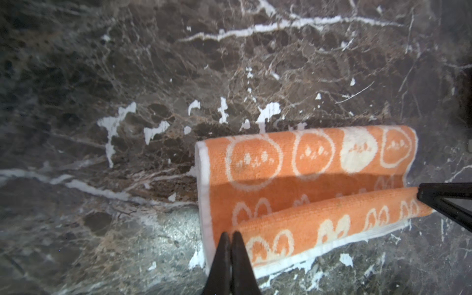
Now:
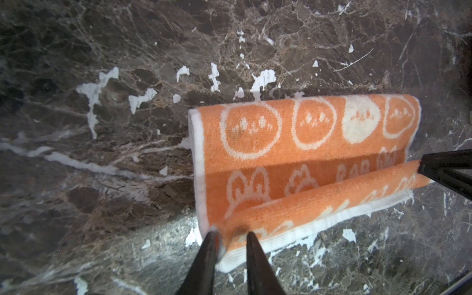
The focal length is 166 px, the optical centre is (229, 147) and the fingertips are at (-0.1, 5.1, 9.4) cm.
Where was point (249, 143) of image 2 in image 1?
[252, 176]
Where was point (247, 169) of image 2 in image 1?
[250, 200]
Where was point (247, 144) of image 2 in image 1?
[250, 177]
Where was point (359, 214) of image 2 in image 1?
[355, 240]
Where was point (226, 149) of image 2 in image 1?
[230, 181]
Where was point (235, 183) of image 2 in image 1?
[240, 215]
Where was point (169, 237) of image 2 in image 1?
[173, 259]
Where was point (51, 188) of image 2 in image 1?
[69, 213]
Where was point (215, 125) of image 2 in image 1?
[221, 160]
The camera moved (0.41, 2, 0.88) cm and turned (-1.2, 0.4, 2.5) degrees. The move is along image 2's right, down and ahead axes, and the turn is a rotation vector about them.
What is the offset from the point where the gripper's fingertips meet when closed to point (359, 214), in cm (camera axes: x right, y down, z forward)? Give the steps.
In image 1: (355, 240)
Lens distortion: small
With the camera's turn undone = (355, 240) rotated by (1.2, -0.4, -2.5) degrees = (356, 230)
Shift in y = 230 - 214 = 16 px
Pixels from centre = 230 - 147 = 83 px
Depth = (focal length · move down - pixels from centre · move ahead) / shift = (166 · 2 - 83 · 0.88) / 16 = (332 - 73.04) / 16 = 258.96 / 16 = 16.2 cm
Right of the camera ≈ 12.7 cm
Down from the camera ≈ 6.1 cm
Offset = (right, down, depth) - fingertips = (12.7, 6.1, 16.2) - (-0.1, 5.1, 9.4) = (12.8, 1.0, 6.8) cm
Between the fingers? no
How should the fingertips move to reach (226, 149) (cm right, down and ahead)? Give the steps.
In image 1: (230, 181)
Lens distortion: small
With the camera's turn undone = (230, 181) rotated by (1.2, -0.4, -2.5) degrees = (230, 177)
Shift in y = 177 - 149 = 28 px
Pixels from centre = 177 - 147 = 30 px
Depth = (focal length · move down - pixels from centre · move ahead) / shift = (166 · 2 - 30 · 0.88) / 28 = (332 - 26.4) / 28 = 305.6 / 28 = 10.9 cm
Right of the camera = (x - centre x) · depth / focal length = (226 - 229) · 10.9 / 166 = -0.2 cm
Down from the camera = (y - centre y) · depth / focal length = (149 - 147) · 10.9 / 166 = 0.1 cm
Offset = (right, down, depth) - fingertips = (-0.2, 0.1, 10.9) - (-0.1, 5.1, 9.4) = (-0.1, -5.0, 1.5) cm
Between the fingers? no
